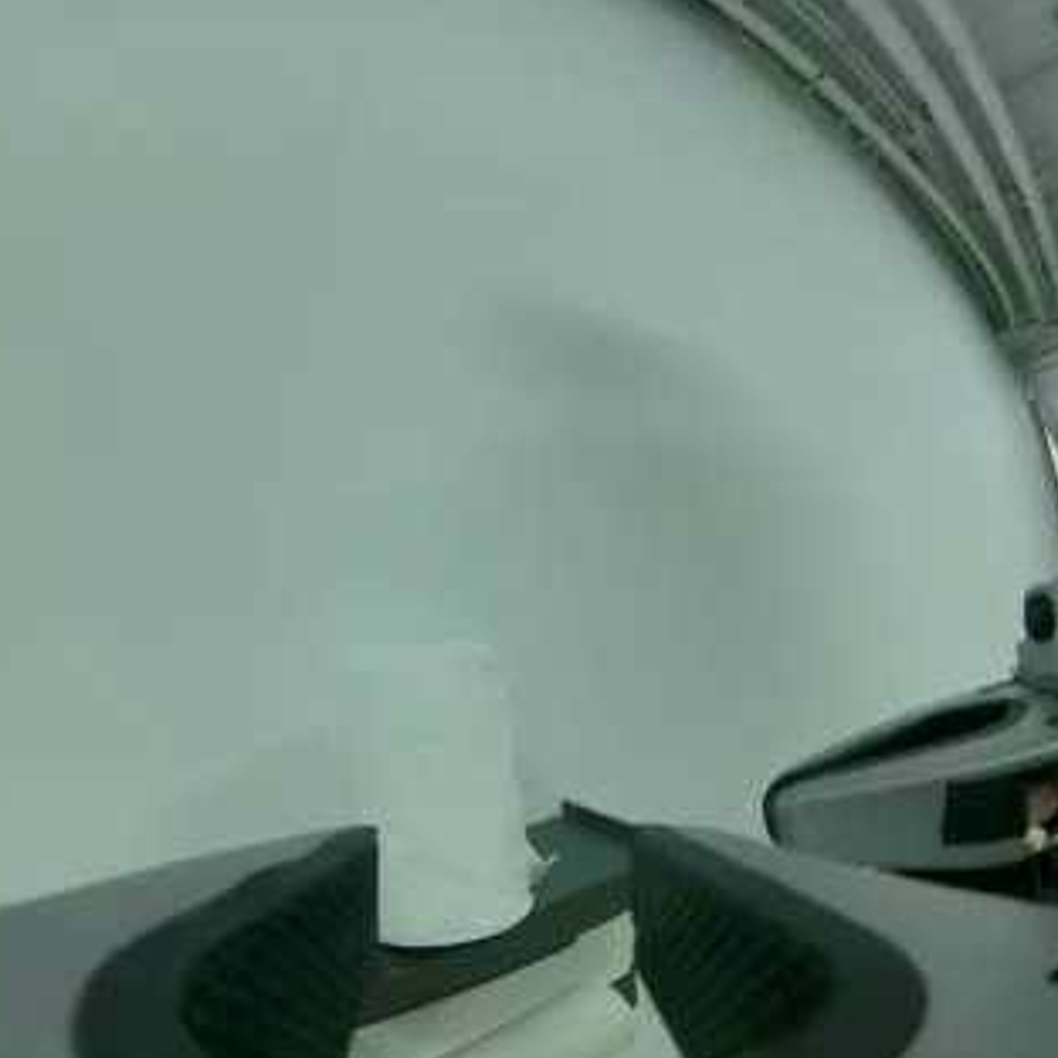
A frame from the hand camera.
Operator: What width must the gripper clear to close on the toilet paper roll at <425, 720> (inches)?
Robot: 2.2
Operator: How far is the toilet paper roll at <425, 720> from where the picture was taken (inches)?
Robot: 6.6
